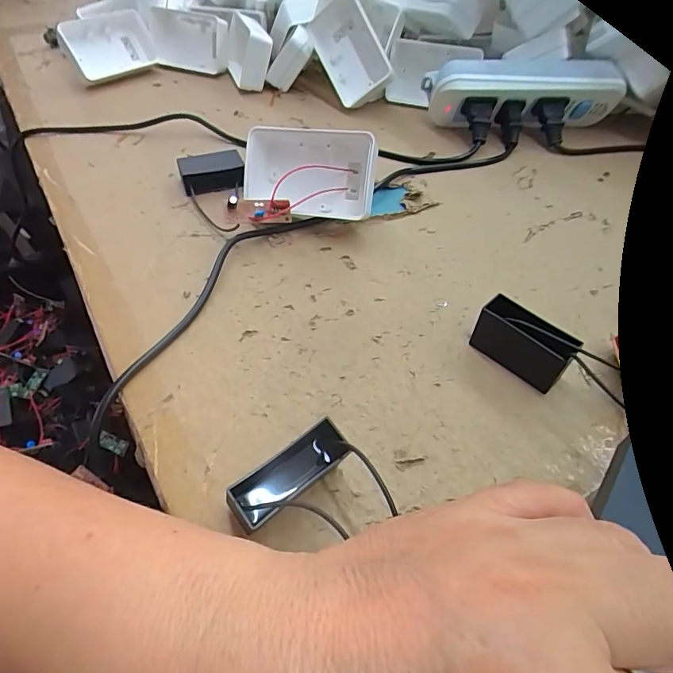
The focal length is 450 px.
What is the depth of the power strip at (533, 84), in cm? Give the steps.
Edge pixels: (428, 93), (626, 92)
Real size ≈ 18.3 cm
Size in pixels = √((626 − 428)² + (93 − 92)²) = 198 px
Distance from the camera = focal length × real size / size in pixels = 450 × 18.3 / 198 = 41.6 cm
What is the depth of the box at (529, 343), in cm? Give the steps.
Edge pixels: (480, 312), (565, 369)
Real size ≈ 5.4 cm
Size in pixels = √((565 − 480)² + (369 − 312)²) = 102 px
Distance from the camera = focal length × real size / size in pixels = 450 × 5.4 / 102 = 23.8 cm
